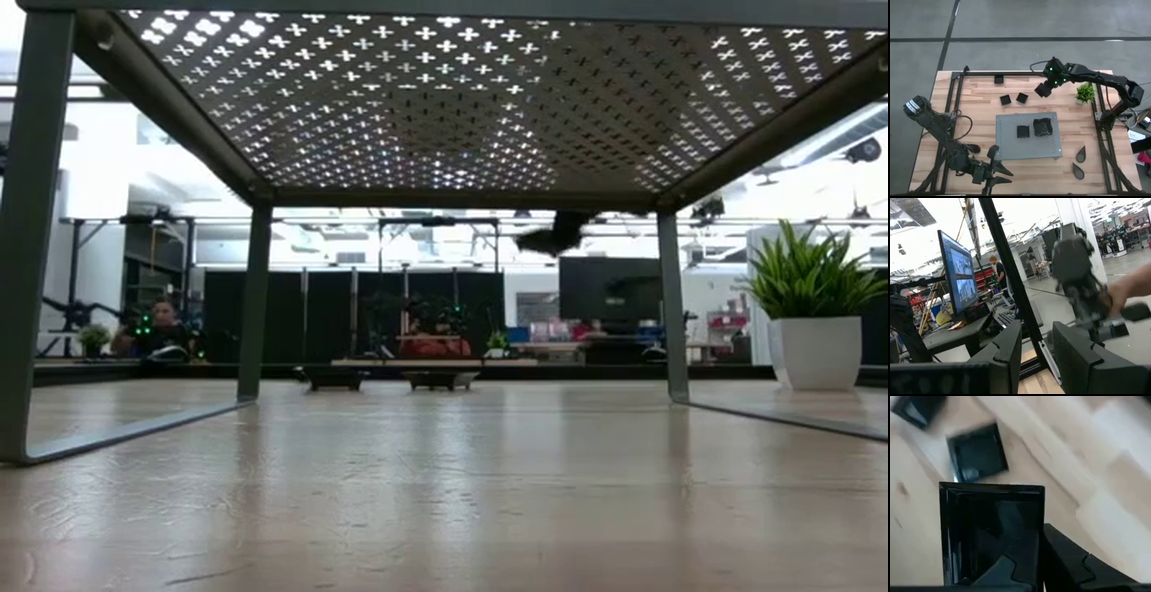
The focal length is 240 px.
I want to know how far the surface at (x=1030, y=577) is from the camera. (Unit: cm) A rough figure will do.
6 cm
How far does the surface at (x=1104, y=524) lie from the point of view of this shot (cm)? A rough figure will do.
25 cm
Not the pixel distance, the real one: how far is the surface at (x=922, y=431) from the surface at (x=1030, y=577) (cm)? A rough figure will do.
30 cm
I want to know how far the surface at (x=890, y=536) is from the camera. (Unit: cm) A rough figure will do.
29 cm
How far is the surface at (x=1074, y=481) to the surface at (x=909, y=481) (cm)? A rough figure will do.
20 cm
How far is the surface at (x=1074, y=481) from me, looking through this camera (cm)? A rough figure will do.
26 cm
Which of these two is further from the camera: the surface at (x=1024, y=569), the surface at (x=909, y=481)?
the surface at (x=909, y=481)
